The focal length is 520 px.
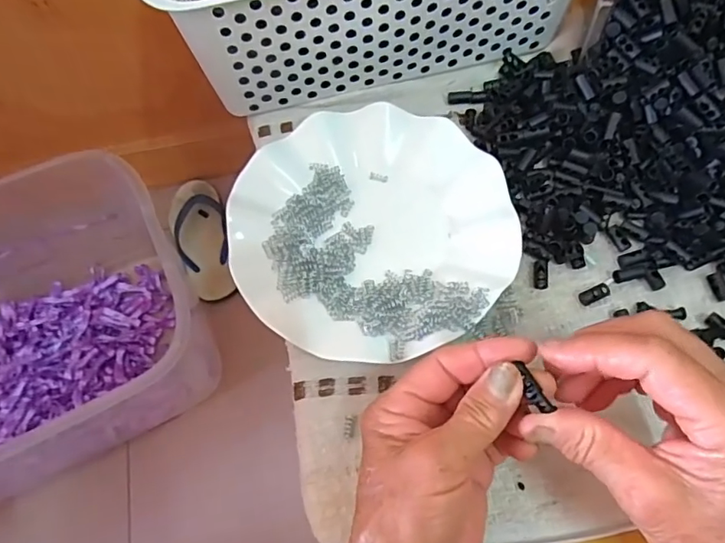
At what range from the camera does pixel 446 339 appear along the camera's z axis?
304 millimetres

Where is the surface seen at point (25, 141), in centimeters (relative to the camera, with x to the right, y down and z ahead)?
(-51.9, -20.2, 82.1)

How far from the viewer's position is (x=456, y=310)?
12.16 inches

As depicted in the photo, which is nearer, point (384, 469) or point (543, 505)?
point (384, 469)

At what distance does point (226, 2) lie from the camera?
0.309m

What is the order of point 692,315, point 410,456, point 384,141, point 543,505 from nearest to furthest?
point 410,456, point 543,505, point 692,315, point 384,141

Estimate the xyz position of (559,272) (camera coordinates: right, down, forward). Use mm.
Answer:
(132, 1, 341)

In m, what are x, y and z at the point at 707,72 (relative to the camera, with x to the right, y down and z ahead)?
(0.224, -0.129, 0.325)

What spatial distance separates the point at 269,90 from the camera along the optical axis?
1.251 feet

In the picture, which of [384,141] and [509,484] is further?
[384,141]

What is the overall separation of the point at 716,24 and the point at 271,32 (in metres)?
0.295

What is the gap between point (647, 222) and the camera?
344 mm

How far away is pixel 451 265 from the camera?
1.114 ft

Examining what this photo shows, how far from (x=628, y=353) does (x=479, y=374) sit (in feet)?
0.229

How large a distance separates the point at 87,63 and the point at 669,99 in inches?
28.38

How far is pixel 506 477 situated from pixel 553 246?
149 mm

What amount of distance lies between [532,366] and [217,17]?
0.270 meters

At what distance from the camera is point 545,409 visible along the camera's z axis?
0.239 m

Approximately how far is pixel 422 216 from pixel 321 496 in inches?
7.49

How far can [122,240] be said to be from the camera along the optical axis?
0.951m

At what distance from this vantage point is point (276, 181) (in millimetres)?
364

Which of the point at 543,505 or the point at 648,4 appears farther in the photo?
the point at 648,4

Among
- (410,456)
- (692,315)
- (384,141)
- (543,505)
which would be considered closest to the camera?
(410,456)
